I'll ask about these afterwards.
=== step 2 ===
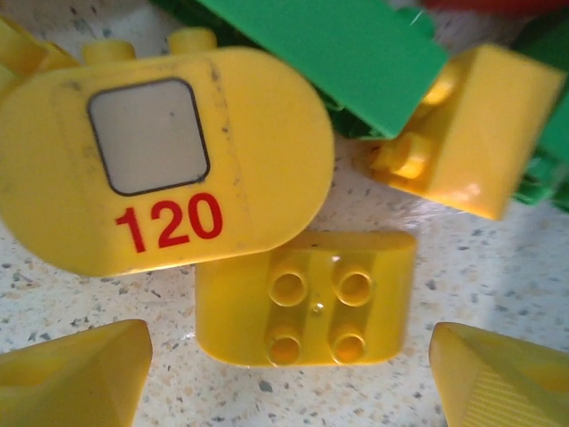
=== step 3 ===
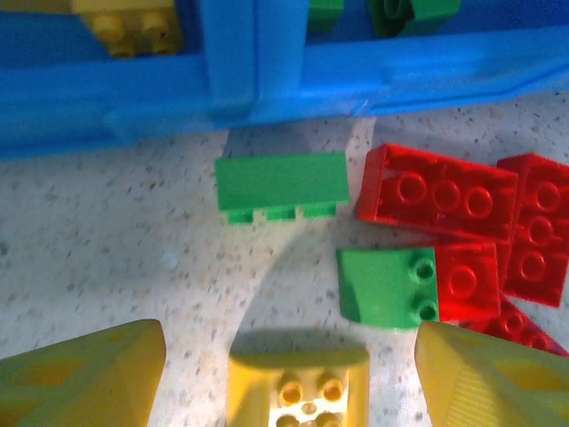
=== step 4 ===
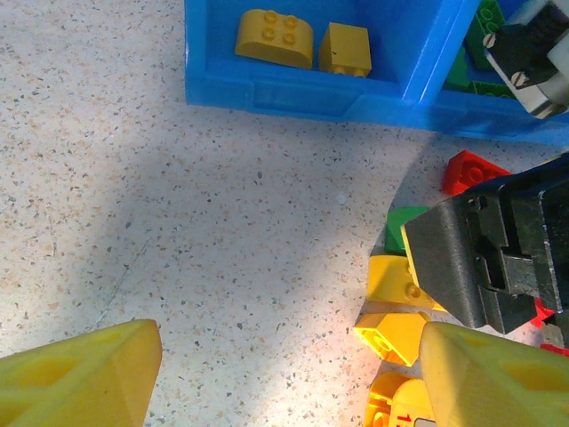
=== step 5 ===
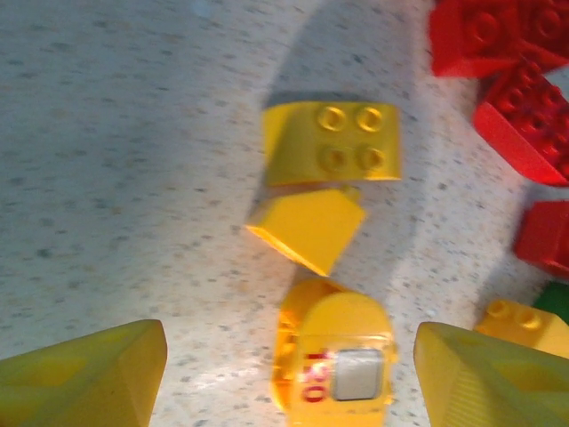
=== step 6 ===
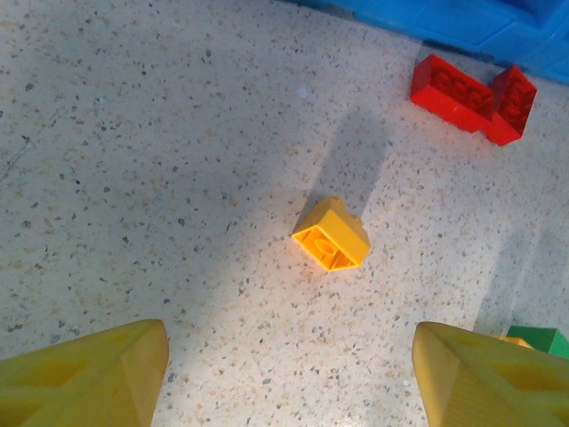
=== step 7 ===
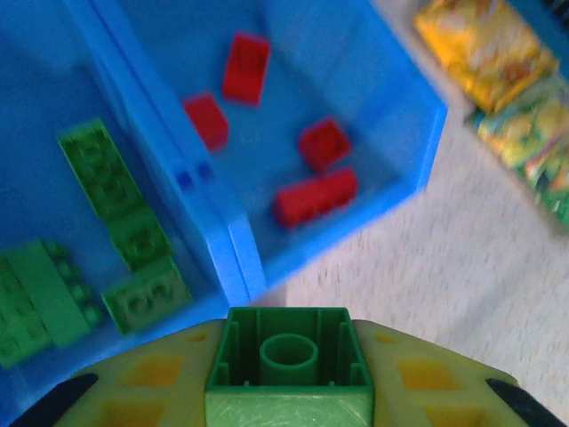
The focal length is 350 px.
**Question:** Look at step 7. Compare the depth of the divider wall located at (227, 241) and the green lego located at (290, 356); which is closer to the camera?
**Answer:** green lego

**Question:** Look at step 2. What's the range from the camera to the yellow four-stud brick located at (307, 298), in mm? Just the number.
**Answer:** 85

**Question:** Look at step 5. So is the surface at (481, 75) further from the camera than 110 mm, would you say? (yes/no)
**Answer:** Yes

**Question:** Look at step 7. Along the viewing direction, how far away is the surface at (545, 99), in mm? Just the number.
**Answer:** 351

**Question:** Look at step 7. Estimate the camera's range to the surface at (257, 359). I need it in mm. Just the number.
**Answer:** 93

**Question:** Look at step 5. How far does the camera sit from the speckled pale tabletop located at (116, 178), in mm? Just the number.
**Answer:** 137

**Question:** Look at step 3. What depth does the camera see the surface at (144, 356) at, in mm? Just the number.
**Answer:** 83

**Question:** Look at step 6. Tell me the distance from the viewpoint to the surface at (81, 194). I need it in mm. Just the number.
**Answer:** 164

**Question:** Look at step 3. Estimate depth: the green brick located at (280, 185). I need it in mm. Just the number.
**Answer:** 123

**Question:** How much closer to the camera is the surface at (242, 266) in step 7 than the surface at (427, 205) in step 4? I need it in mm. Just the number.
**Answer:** 101

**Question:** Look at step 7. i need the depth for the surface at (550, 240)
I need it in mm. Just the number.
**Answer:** 338

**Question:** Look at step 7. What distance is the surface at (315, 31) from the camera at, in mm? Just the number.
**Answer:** 264

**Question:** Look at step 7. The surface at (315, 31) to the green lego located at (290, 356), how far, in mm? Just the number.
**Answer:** 250

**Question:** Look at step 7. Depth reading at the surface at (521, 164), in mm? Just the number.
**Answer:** 332

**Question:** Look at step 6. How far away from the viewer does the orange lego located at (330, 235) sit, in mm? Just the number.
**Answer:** 183

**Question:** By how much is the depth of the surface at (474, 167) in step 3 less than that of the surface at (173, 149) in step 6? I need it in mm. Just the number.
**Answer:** 40

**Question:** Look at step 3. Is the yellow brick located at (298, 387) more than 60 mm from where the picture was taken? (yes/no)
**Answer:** Yes

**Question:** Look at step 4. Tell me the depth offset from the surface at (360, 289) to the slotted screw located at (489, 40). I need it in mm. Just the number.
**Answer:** -112

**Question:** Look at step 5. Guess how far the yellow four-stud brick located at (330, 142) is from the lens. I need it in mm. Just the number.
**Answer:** 136

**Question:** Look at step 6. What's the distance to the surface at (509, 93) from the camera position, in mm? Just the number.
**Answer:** 285

